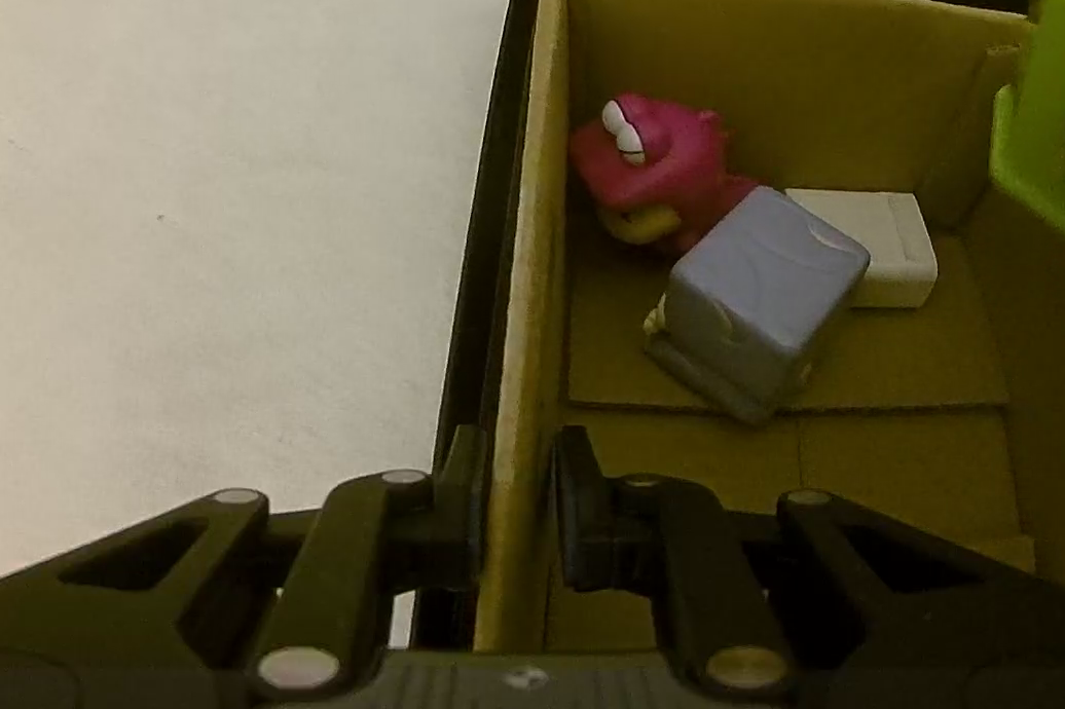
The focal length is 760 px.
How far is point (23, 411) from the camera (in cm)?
24.1
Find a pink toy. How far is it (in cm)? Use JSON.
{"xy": [654, 172], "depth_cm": 19.8}
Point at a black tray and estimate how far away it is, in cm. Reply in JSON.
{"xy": [494, 192], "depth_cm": 25.7}
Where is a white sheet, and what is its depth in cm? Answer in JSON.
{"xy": [124, 192], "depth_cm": 29.5}
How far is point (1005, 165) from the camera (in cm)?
13.8
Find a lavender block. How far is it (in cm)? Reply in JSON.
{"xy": [762, 310], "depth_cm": 18.4}
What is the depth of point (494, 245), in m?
0.247
